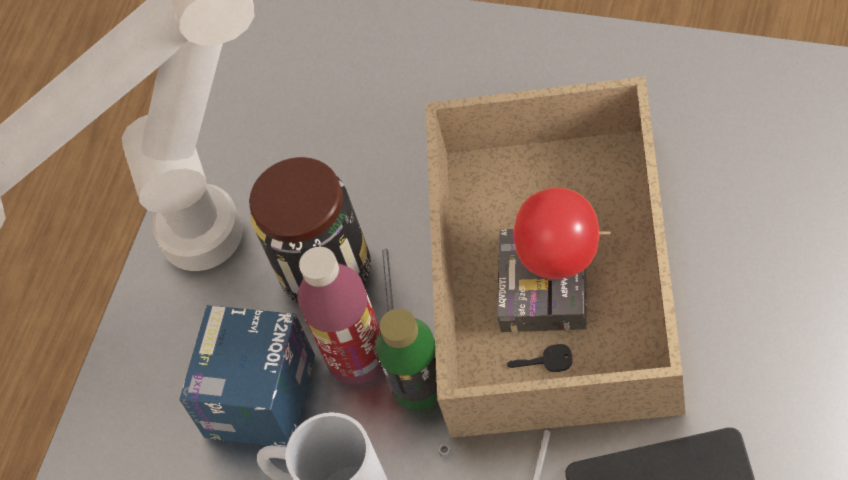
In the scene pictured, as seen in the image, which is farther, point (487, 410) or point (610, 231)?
point (610, 231)

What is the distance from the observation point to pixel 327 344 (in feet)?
4.751

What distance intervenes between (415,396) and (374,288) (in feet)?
0.436

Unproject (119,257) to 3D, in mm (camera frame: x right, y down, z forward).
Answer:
(-443, 25, 2495)

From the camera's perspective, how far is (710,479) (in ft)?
4.597

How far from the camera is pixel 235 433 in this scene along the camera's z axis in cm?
148.1

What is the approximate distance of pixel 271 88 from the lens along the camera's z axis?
1.693m

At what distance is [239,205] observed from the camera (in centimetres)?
162.7

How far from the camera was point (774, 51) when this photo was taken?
5.310 feet

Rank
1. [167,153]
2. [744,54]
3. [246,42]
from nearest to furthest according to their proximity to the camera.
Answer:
1. [167,153]
2. [744,54]
3. [246,42]

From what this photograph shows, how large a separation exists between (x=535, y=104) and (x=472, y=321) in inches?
8.13

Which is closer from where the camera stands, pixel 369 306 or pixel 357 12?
pixel 369 306

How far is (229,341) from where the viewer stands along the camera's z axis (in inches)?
57.45

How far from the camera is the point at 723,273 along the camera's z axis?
4.941 feet

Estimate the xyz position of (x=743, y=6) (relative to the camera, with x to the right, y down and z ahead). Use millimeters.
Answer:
(475, -347, 2545)

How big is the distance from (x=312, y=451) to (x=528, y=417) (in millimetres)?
183

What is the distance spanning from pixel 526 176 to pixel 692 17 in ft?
3.429
